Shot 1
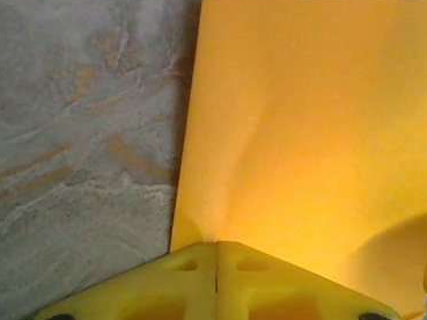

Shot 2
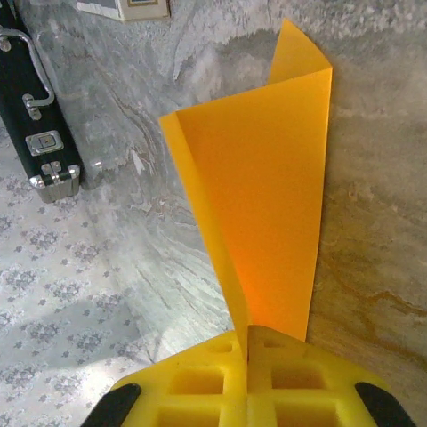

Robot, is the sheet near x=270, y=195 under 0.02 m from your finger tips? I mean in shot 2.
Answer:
no
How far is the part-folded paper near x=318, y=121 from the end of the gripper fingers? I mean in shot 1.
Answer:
0.039 m
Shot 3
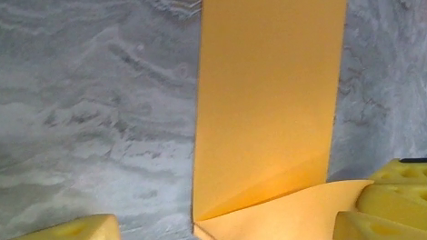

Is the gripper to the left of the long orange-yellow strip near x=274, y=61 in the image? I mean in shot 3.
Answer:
yes
